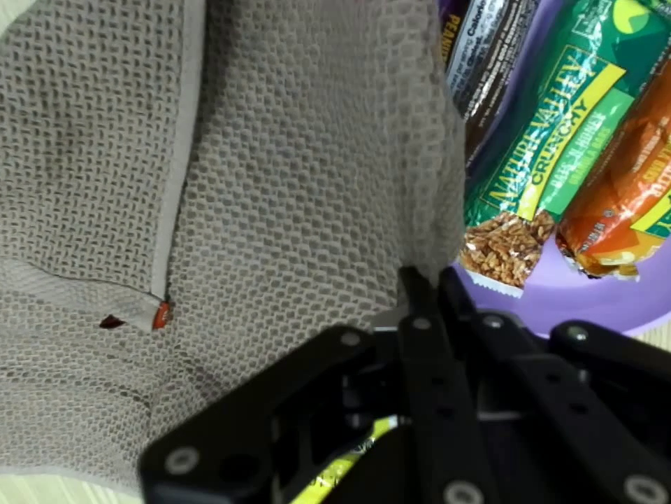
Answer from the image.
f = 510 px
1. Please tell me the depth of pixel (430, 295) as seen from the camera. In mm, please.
141 millimeters
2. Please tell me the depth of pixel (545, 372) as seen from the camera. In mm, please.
98 millimeters
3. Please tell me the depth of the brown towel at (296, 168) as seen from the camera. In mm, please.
195 millimeters
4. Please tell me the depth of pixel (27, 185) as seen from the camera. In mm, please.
207 millimeters
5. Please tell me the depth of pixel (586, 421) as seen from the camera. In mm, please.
84 millimeters
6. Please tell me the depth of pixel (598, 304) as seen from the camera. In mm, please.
261 millimeters
